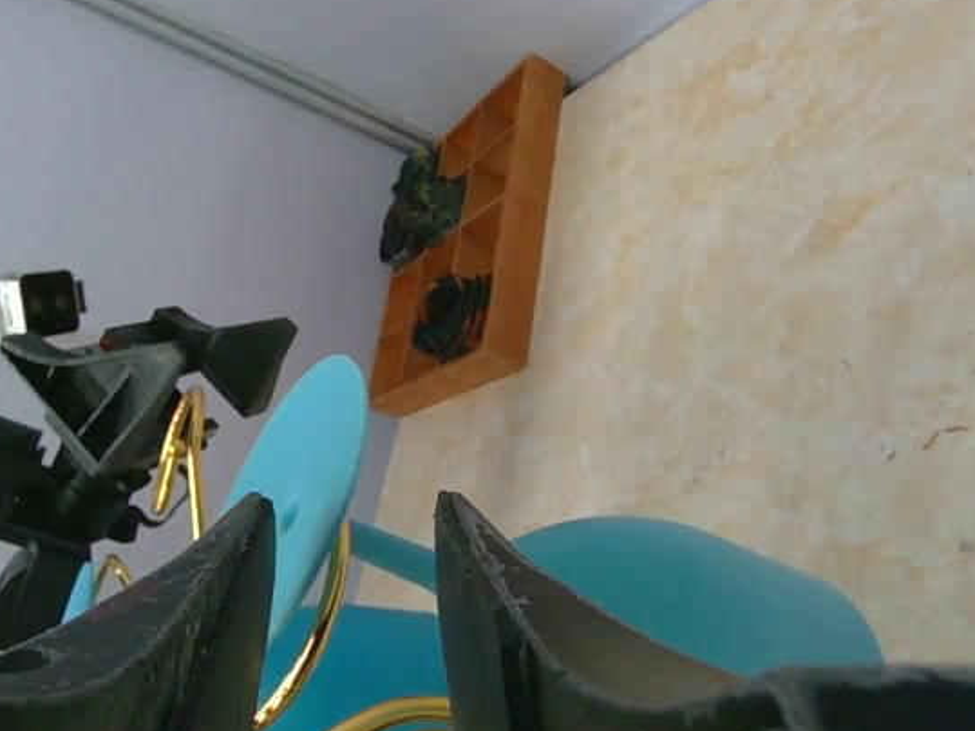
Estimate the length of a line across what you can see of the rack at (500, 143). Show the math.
Physical span ≈ 36.2 cm
Opposite edges: (444, 398), (501, 81)
Span in pixels = sqrt((501 - 444)^2 + (398 - 81)^2) = 322 px
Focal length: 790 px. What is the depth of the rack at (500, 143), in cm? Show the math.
Depth = focal length * physical span / span in pixels = 790 * 36.2 / 322 = 88.8 cm
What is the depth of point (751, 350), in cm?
49.4
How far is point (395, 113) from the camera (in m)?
1.000
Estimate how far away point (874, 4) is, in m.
0.487
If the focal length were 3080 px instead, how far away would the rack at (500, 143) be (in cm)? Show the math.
Depth = focal length * physical span / span in pixels = 3080 * 36.2 / 322 = 346.3 cm
